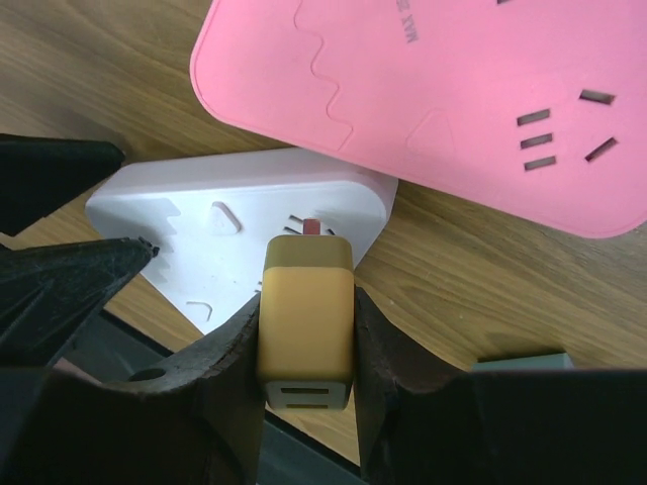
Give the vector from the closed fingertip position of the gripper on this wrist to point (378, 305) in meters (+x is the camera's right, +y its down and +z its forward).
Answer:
(0.033, 0.012, 0.057)

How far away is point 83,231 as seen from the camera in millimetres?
285

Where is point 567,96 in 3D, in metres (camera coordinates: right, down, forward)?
(0.067, -0.041, 0.109)

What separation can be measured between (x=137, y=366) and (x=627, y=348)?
37.4 centimetres

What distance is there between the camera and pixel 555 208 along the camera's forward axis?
0.124 m

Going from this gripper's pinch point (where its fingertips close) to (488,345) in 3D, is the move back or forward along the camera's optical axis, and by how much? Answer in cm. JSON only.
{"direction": "forward", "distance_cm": 4.2}

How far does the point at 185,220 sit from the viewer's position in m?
0.163

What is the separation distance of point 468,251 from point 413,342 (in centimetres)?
8.6

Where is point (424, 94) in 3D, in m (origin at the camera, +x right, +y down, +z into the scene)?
(0.029, -0.044, 0.116)

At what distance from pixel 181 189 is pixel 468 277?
0.411 feet

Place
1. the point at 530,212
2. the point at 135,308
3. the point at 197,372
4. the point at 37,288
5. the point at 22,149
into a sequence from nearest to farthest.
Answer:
the point at 197,372 < the point at 530,212 < the point at 37,288 < the point at 22,149 < the point at 135,308

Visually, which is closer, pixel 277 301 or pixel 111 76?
pixel 277 301

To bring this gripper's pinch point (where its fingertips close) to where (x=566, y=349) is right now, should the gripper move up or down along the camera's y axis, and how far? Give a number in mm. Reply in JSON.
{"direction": "down", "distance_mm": 26}

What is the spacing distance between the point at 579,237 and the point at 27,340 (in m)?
0.217

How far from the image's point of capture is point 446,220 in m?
0.163

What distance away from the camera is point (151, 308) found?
0.310m

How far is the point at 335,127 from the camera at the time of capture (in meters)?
0.125

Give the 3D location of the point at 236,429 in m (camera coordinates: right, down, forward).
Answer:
(-0.018, 0.037, 0.080)

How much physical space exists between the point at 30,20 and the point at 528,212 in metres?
0.242

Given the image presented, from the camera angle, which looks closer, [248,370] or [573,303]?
[248,370]

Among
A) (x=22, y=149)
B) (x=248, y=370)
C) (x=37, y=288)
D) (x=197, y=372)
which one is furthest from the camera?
(x=22, y=149)

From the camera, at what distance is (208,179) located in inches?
6.10

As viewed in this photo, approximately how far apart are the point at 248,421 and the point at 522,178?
0.104 m

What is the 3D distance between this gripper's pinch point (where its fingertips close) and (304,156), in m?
0.053

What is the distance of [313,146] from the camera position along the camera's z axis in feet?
0.429

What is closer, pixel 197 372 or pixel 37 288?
pixel 197 372

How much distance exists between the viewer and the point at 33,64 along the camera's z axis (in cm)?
21.1
